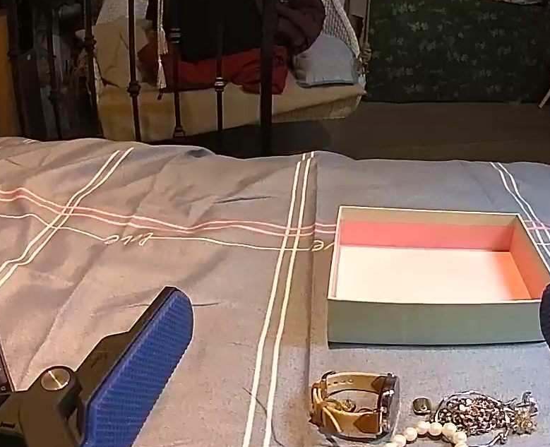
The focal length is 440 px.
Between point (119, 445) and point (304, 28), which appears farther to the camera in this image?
point (304, 28)

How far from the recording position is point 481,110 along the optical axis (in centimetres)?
253.1

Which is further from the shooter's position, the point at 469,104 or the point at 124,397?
the point at 469,104

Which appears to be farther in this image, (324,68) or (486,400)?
(324,68)

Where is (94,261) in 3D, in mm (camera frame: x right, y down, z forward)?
(-205, 47, 459)

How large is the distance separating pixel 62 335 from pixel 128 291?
8.7cm

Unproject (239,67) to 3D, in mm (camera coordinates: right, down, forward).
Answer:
(-150, -589, 1590)

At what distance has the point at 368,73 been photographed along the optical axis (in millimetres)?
2479

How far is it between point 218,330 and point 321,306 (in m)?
0.099

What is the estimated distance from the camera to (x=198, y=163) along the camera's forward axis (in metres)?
0.668

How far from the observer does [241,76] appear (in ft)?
5.222

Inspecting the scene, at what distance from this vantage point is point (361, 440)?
26.8 centimetres

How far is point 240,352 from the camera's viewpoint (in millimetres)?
354

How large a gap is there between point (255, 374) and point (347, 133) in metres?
1.957

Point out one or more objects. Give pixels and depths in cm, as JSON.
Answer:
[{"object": "striped bedspread", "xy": [86, 253], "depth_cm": 47.2}]

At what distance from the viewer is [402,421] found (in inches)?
11.06

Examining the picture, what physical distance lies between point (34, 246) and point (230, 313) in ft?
0.890

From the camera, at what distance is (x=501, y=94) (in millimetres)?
2646
